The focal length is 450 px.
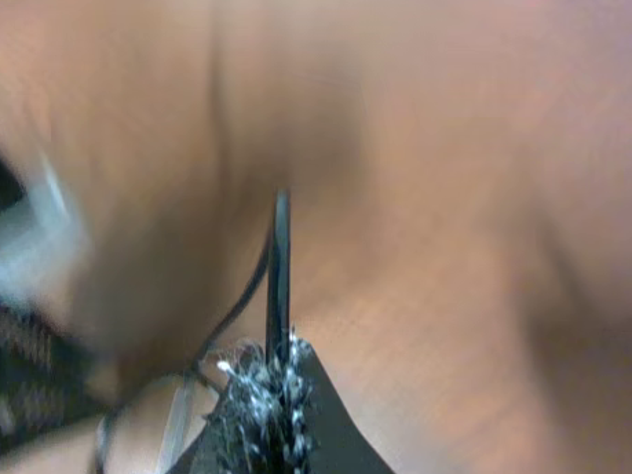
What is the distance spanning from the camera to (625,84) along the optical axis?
19.5 centimetres

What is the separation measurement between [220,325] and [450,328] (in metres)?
0.104

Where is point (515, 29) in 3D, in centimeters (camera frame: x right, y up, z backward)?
(9.4, 9.8, -22.0)

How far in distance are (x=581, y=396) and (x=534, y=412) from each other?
0.052 ft

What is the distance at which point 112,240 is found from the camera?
259 millimetres

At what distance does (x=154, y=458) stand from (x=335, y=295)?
0.114 metres

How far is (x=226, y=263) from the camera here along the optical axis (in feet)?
0.744

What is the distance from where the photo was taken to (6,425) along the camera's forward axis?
0.538ft

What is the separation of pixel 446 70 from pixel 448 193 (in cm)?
6.6

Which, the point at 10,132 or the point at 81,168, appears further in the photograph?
the point at 10,132

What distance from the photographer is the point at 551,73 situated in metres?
0.206

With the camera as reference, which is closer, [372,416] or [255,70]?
[372,416]

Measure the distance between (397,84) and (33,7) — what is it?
388 millimetres

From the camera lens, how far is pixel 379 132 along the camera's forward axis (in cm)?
22.4

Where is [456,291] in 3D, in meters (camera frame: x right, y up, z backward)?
(0.056, -0.022, -0.187)

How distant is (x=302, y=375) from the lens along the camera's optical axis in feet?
0.258

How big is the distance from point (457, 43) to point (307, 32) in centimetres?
8.7

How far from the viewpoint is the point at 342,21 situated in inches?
10.16

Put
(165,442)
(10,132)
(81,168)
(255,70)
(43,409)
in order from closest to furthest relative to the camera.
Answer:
(43,409) → (165,442) → (255,70) → (81,168) → (10,132)

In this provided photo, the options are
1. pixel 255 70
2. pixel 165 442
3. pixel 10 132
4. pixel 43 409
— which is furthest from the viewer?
pixel 10 132

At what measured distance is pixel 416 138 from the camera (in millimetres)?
217

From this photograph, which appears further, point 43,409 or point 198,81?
point 198,81

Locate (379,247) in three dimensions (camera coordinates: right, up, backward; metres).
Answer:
(0.027, -0.005, -0.204)
